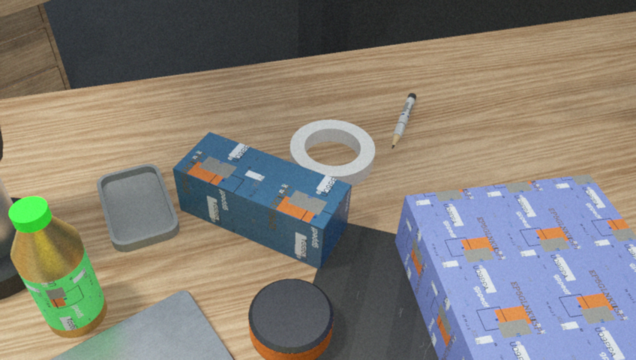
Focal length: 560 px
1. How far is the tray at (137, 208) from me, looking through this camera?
Roughly 27 in.
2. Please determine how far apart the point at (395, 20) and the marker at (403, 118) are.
Approximately 74 in.
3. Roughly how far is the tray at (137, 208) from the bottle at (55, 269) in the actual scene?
Roughly 8 in in a straight line.
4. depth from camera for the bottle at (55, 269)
19 in from the camera.
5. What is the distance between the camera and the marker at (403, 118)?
The camera is 32 in from the marker at (403, 118).
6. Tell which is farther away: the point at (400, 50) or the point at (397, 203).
The point at (400, 50), it's more distant.
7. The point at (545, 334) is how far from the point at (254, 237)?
Straight line: 13 in.
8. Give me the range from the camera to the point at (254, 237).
26 in, roughly.
